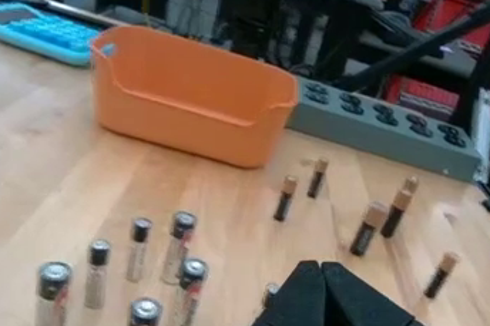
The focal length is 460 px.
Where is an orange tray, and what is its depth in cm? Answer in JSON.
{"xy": [181, 81], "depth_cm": 54.9}
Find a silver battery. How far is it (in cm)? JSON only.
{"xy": [184, 219], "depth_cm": 28.8}
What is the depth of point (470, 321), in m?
0.370
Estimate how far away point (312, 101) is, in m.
0.618
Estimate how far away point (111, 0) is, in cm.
370.9
